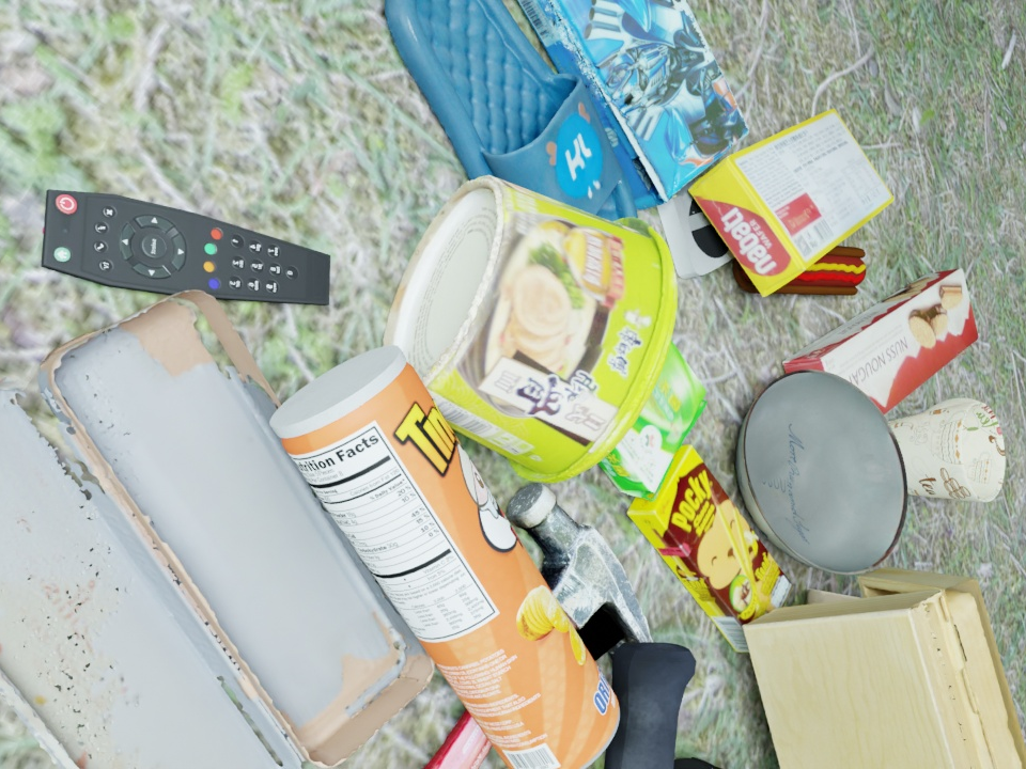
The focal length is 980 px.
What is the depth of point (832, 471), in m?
0.681
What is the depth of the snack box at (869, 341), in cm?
84.9
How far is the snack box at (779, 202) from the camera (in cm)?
72.8
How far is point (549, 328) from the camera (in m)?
0.443
